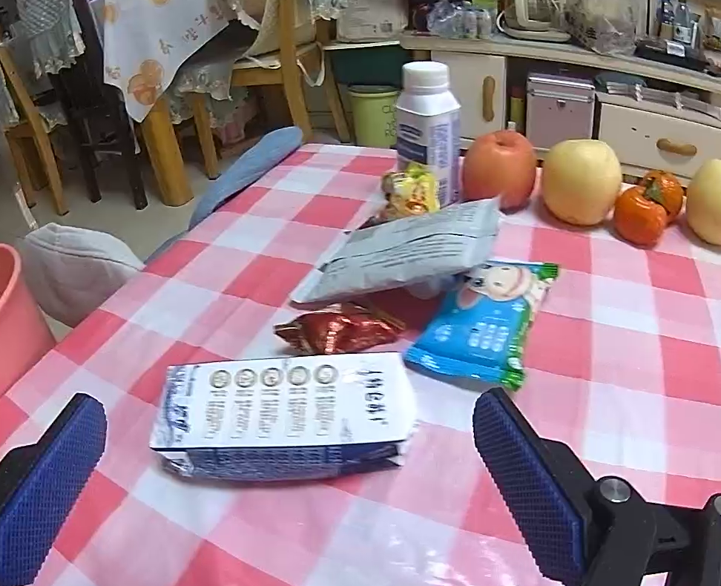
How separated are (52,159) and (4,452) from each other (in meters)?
1.671

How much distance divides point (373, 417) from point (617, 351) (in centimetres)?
18.0

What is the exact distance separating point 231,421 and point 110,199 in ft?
5.632

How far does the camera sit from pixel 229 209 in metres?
0.461

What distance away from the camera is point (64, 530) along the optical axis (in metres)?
0.190

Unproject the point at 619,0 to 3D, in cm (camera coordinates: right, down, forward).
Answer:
(79.3, -81.2, 96.2)

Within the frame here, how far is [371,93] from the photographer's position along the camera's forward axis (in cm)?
150.6

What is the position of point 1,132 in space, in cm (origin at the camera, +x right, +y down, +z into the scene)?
(-143.7, -64.8, 134.0)

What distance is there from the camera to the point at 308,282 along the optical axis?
341mm

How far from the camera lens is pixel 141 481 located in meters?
0.220

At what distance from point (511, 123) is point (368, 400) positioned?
1.396m

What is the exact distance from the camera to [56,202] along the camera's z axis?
4.973ft

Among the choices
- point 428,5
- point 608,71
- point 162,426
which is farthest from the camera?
point 428,5

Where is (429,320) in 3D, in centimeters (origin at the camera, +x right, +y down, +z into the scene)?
(4.8, 1.9, 31.2)

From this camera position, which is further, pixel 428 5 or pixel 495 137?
pixel 428 5

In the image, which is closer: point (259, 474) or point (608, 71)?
point (259, 474)

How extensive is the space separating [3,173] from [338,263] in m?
3.067

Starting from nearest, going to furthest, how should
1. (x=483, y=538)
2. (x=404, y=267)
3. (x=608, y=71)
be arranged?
(x=483, y=538) < (x=404, y=267) < (x=608, y=71)

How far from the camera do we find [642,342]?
27.7 cm

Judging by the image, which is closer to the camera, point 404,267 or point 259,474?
point 259,474

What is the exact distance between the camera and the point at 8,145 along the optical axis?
1.502m

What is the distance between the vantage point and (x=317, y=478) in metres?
0.225

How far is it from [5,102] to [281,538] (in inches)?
70.85
